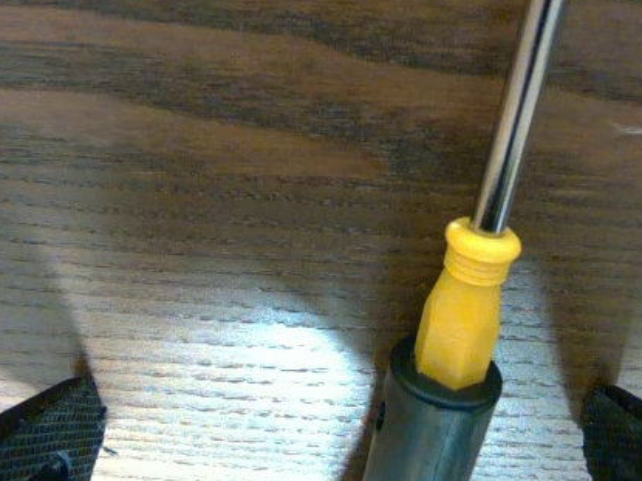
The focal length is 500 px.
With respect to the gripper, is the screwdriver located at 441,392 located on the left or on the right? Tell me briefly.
Relative to the end effector, the screwdriver located at 441,392 falls on the right.
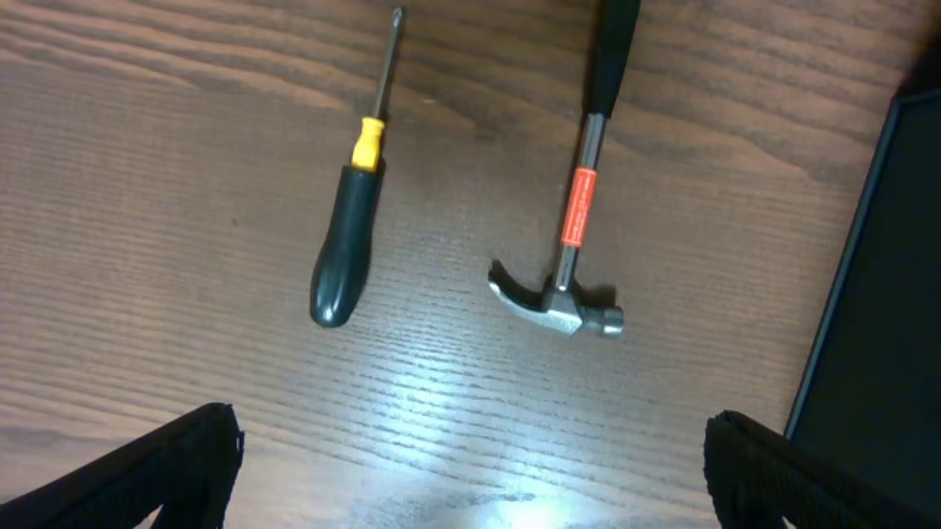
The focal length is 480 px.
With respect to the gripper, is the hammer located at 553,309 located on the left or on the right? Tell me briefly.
Relative to the end effector, the hammer located at 553,309 falls on the right.
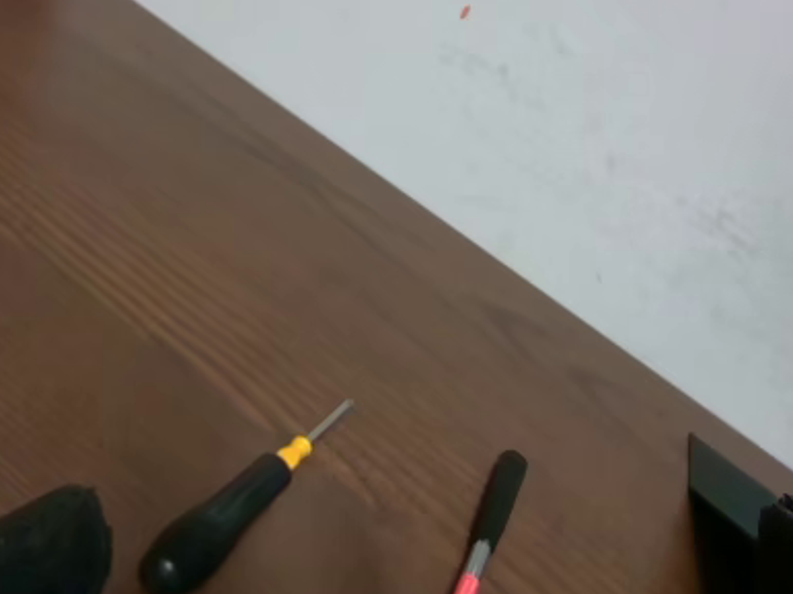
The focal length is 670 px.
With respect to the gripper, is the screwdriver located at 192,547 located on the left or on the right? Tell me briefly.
Relative to the end effector, the screwdriver located at 192,547 falls on the left.
